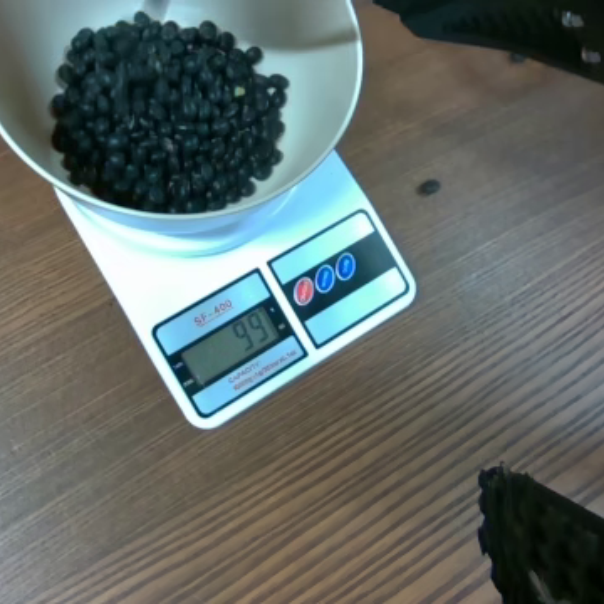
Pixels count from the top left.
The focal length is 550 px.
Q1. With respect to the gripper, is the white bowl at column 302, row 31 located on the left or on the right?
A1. Right.

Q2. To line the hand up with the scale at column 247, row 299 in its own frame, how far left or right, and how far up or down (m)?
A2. 0.004 metres right, then 0.056 metres down.

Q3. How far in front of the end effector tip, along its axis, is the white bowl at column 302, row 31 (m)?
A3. Roughly 0.239 metres.

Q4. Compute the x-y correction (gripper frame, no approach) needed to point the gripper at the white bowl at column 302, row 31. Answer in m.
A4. 0.032 metres right, then 0.075 metres up.

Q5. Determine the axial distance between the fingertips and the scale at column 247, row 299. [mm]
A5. Roughly 196 millimetres.

